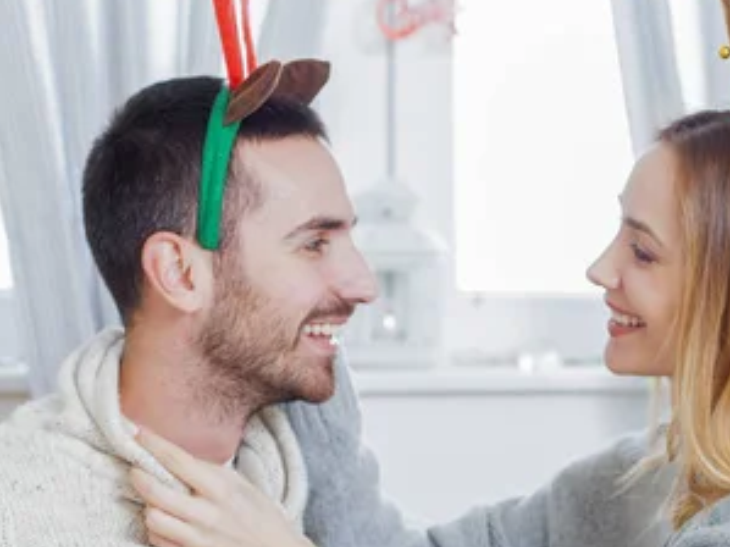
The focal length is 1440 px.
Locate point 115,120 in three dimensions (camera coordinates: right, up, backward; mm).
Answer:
(-247, 151, -1436)

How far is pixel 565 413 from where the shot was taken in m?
2.02

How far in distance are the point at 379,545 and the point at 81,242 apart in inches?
20.7

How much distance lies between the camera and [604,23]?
2.23 meters

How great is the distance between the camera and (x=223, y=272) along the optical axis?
1.37 metres

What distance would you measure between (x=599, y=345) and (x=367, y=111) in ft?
1.65

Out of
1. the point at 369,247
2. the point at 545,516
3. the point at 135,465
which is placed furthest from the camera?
the point at 369,247

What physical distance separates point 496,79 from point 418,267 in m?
0.36

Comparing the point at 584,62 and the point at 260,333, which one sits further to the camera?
the point at 584,62

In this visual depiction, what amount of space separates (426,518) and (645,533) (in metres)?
0.44

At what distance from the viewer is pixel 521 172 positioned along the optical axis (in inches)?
86.7

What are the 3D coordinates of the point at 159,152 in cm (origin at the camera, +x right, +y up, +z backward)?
(-20, 12, -138)

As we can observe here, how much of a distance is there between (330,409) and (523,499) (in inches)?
10.8

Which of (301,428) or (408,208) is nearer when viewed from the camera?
(301,428)

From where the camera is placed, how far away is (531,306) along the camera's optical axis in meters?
2.20

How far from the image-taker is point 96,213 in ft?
4.69

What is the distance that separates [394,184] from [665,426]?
0.61 m

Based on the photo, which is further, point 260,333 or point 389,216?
point 389,216

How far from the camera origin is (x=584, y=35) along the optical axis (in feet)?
7.27

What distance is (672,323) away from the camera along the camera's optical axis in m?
1.42

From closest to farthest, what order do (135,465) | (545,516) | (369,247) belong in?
(135,465) → (545,516) → (369,247)

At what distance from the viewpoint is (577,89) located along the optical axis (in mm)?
2217

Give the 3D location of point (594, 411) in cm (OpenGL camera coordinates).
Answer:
(33, -20, -204)
